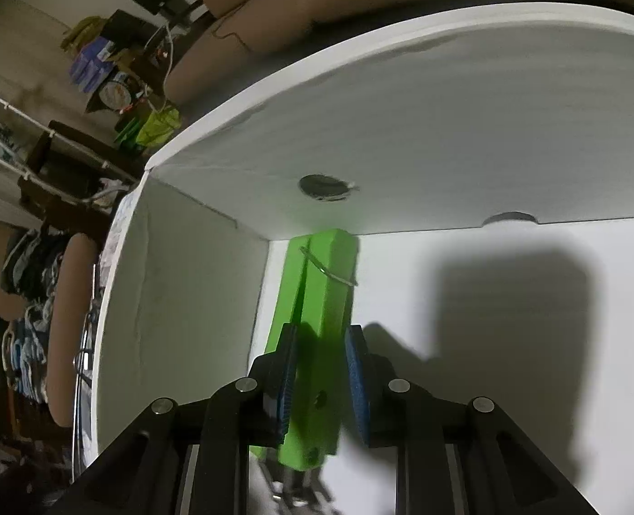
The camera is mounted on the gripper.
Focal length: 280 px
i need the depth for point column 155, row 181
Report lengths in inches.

I'd estimate 3.8 in.

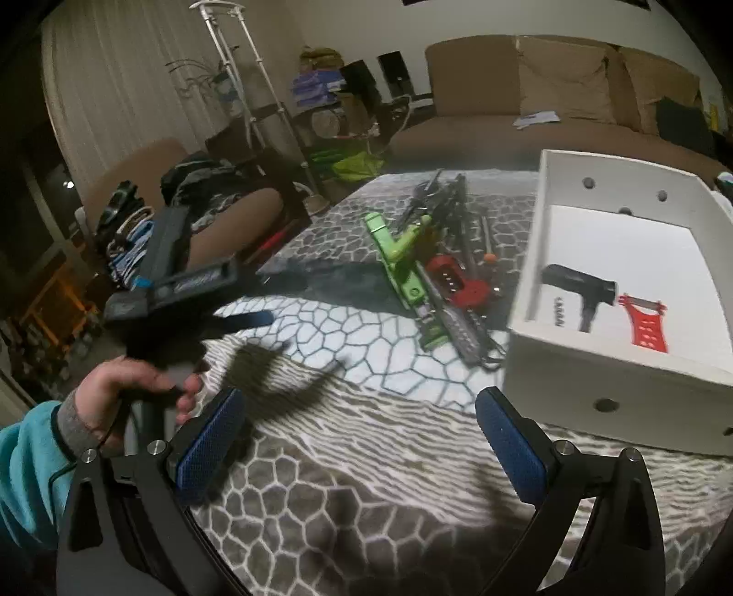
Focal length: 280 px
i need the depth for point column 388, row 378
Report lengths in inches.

I'd estimate 10.4 in.

